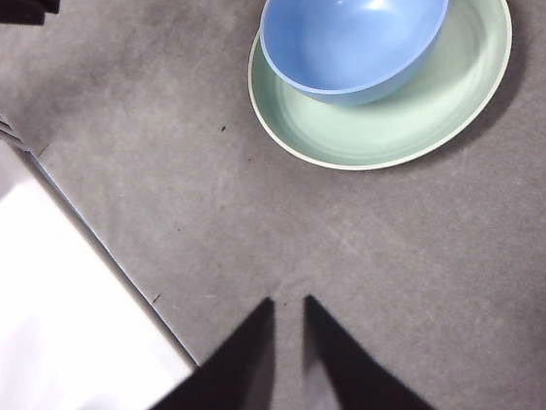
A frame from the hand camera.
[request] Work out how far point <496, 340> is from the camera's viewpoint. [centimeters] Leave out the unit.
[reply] 26.9
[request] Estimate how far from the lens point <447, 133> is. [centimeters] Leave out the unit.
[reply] 30.3
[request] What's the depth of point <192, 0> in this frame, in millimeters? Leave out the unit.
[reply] 455
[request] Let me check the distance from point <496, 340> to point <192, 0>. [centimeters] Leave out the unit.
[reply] 41.4
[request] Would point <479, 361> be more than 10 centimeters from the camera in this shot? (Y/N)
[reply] Y.
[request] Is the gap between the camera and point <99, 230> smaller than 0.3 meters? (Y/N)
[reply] N.
